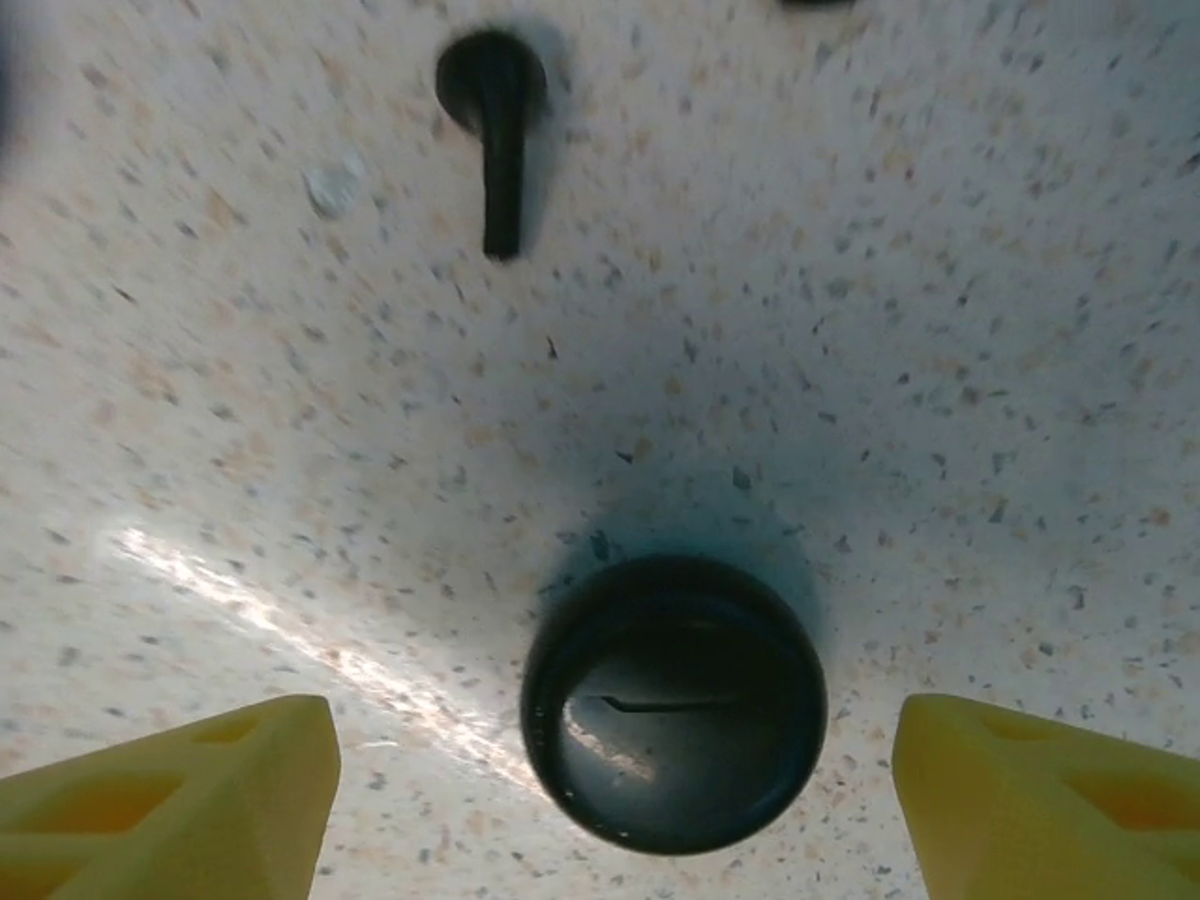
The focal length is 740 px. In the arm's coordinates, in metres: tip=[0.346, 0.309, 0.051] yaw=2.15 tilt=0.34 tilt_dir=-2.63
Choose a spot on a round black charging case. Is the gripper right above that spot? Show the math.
Round black charging case: at (672, 704)
Going straight down, the gripper lands at: (610, 669)
Error right in the image ~ 0.010 m
Error up in the image ~ -0.005 m
Image right, in the arm's axes = (cos(yaw), sin(yaw)) = (cos(2.15), sin(2.15)) = (-0.547, 0.837)
Image up, in the arm's axes = (-sin(yaw), cos(yaw)) = (-0.837, -0.547)
Move = error right * image right + error up * image up = 0.010 * (-0.547, 0.837) + (-0.005) * (-0.837, -0.547) = (-0.001, 0.011) m
New position = tip + move = (0.346, 0.309) + (-0.001, 0.011) = (0.345, 0.320) m
Distance to move = sqrt((-0.001)**2 + 0.011**2) = 0.011 m
Lined up (within 0.02 m)? 0.011 < 0.02, so yes
